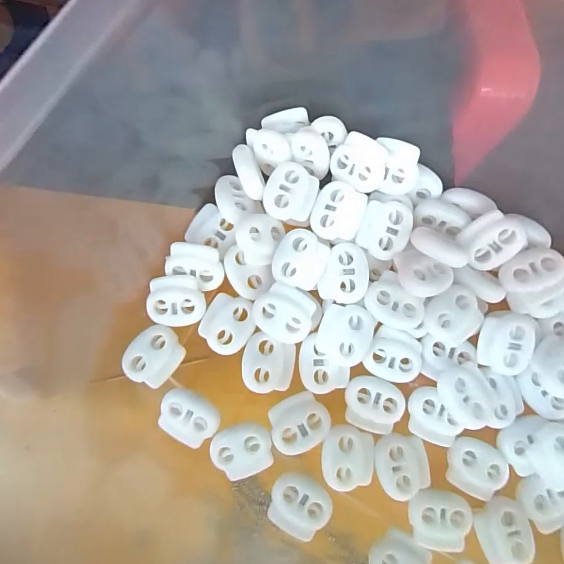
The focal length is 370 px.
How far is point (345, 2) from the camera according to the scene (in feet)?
0.40

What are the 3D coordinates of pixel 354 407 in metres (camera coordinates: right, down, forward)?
(0.026, 0.046, 0.135)

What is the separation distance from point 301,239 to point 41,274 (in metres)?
0.15

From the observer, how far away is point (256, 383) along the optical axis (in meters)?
0.14

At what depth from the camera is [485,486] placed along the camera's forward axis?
0.13m

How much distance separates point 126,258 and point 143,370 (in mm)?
103

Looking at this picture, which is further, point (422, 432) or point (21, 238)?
point (21, 238)

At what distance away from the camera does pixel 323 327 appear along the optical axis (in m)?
0.14

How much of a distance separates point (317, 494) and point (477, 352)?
3.06 inches

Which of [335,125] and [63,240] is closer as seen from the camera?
[335,125]

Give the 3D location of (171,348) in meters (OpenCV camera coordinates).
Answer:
(-0.041, 0.024, 0.137)

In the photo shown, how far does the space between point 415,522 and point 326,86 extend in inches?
6.31

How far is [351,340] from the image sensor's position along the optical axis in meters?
0.13

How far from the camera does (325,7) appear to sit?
4.83 inches

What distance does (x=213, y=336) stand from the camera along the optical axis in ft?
0.45

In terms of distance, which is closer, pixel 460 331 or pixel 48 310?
pixel 460 331

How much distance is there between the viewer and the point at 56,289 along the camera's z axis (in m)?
0.20

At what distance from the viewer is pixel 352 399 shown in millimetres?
136

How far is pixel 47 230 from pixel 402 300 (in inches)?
7.13

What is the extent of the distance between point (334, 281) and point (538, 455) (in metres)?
0.10

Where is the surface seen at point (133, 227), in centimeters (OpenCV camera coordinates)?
(-8.7, -3.2, 21.9)
